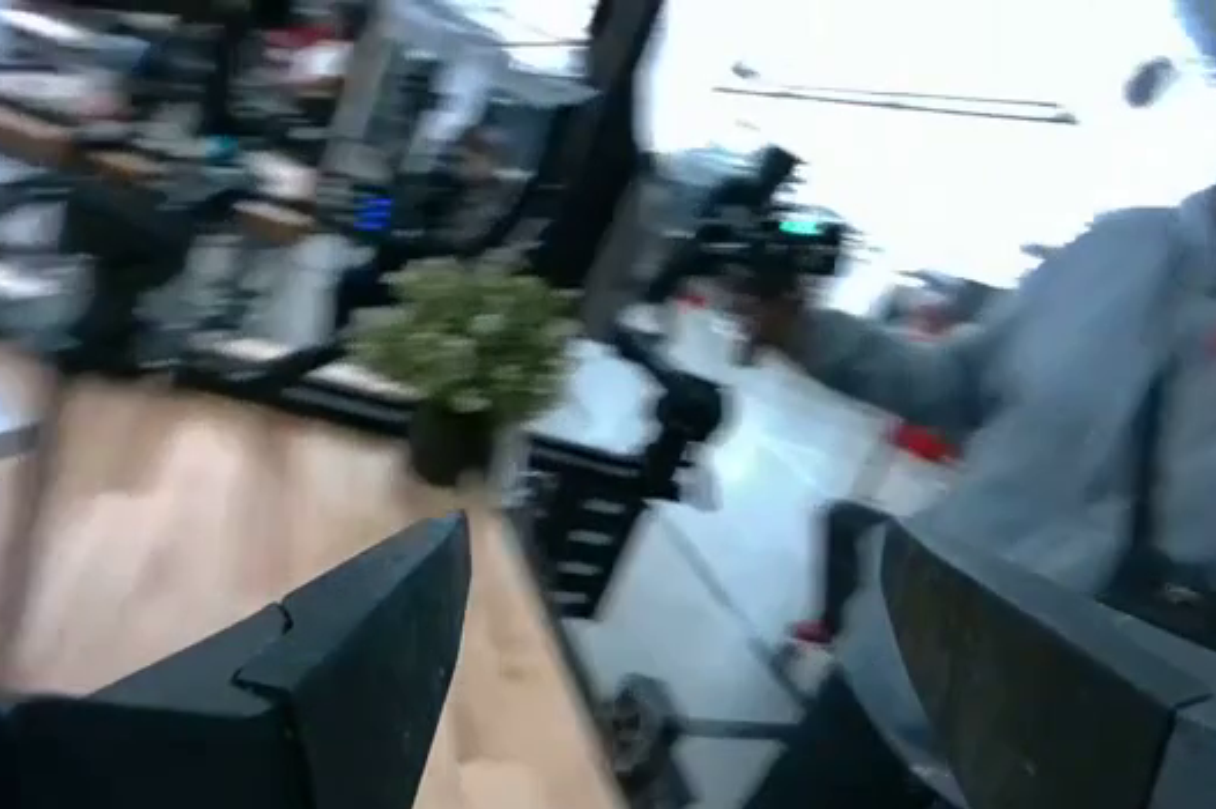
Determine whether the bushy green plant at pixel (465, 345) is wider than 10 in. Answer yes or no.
no
